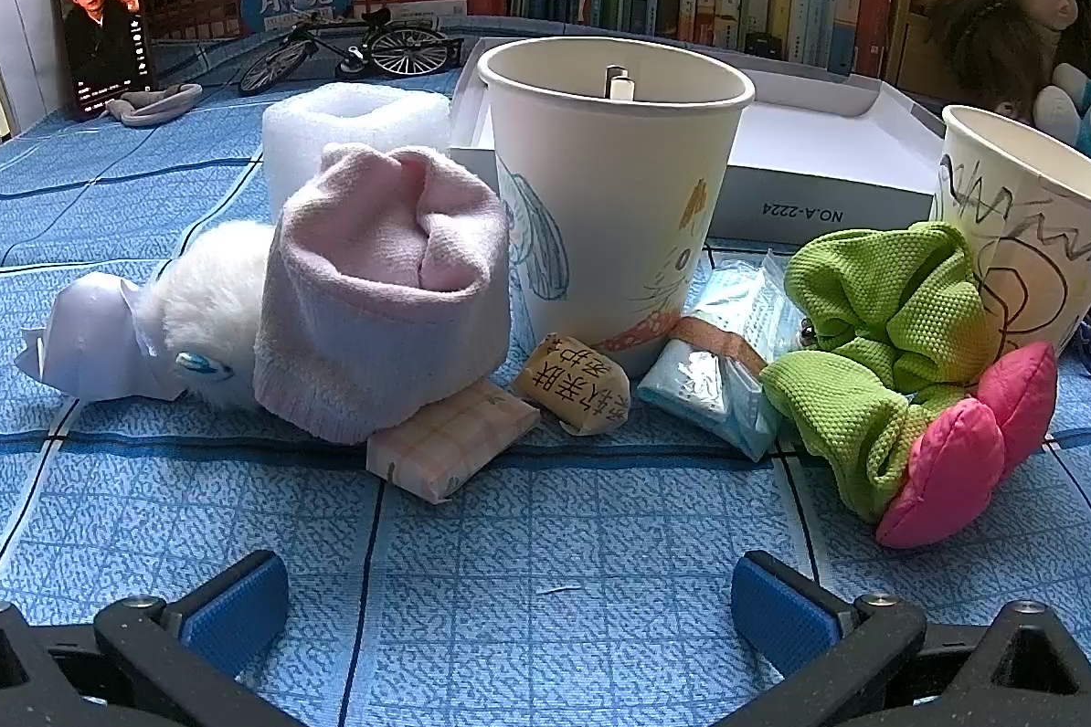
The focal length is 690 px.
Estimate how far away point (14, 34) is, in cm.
38.6
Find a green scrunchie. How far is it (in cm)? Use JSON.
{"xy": [884, 332], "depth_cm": 17.8}
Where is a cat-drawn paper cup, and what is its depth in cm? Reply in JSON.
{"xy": [615, 186], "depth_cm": 16.3}
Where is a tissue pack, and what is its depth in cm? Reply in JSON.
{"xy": [720, 360], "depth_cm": 19.5}
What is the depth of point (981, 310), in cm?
15.5
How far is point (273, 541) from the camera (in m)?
0.160
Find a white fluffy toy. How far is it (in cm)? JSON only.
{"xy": [217, 314], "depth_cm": 17.3}
